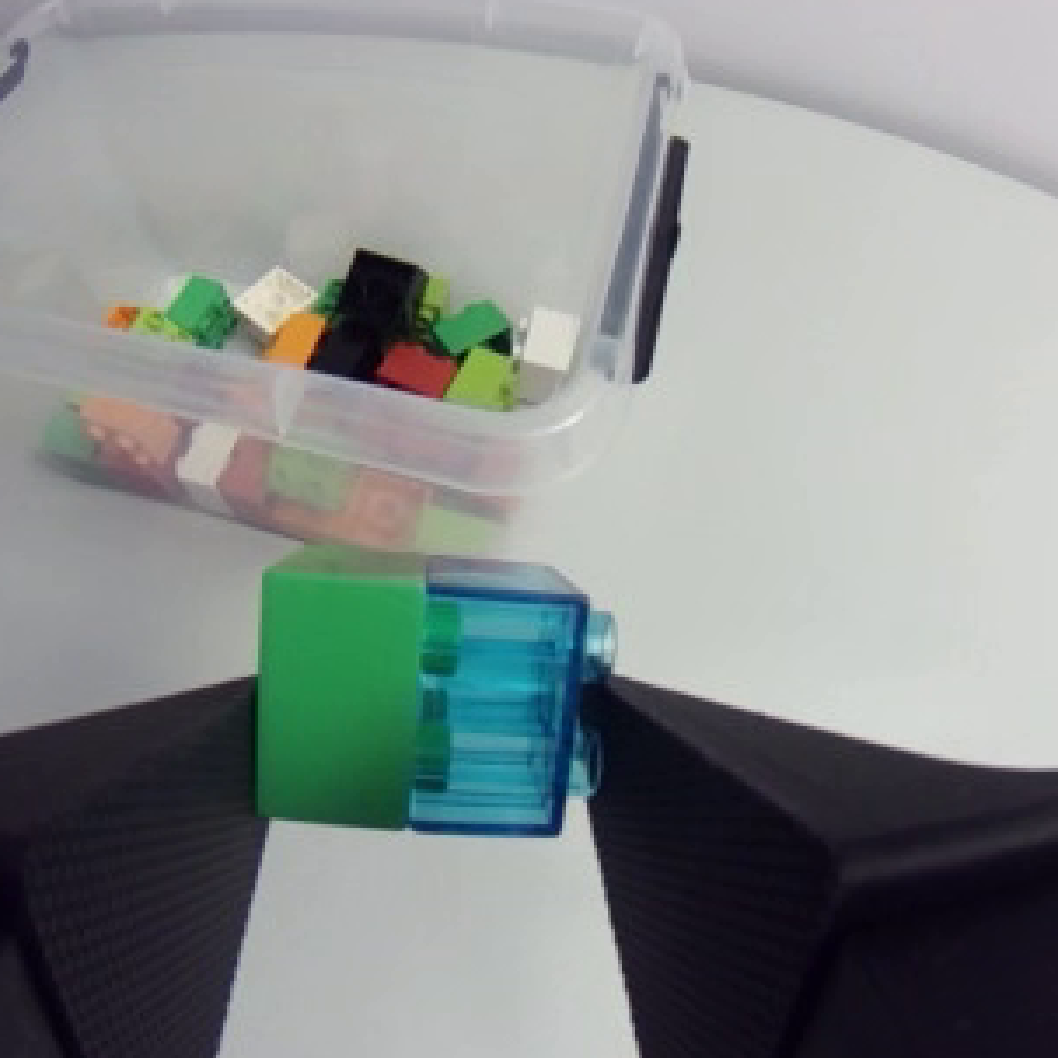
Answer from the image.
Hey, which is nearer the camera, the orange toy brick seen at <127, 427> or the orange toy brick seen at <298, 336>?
orange toy brick seen at <127, 427>

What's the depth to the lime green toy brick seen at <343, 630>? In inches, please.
4.3

